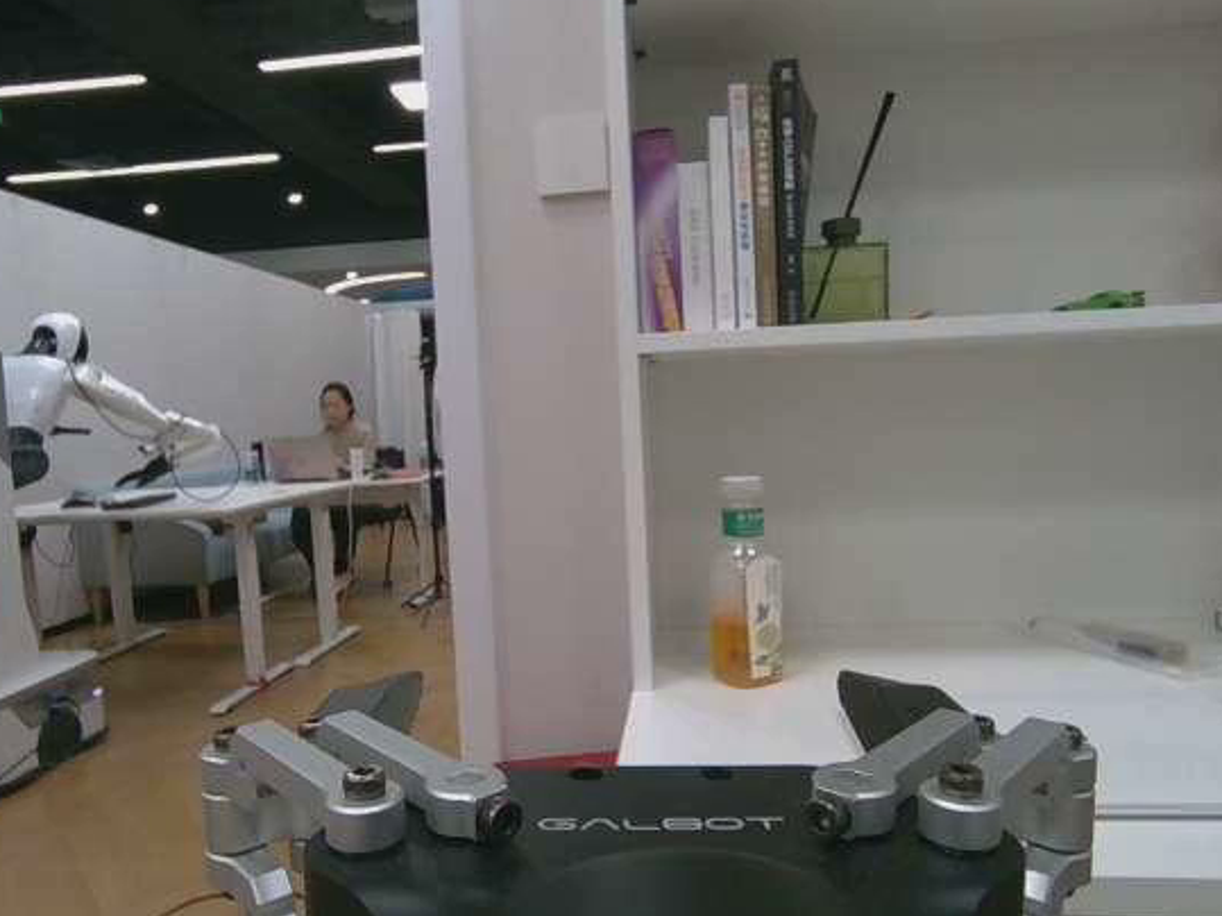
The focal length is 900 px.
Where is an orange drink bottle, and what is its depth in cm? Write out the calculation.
Pixel: (742, 586)
Edges: (747, 477), (747, 685)
Apparent size = 685 − 477 = 208 px
True size ≈ 20.2 cm
Distance = focal length × true size / apparent size = 900 × 20.2 / 208 = 87.4 cm
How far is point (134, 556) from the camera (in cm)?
439.8
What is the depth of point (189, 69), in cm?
590.1
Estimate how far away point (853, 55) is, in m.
1.019
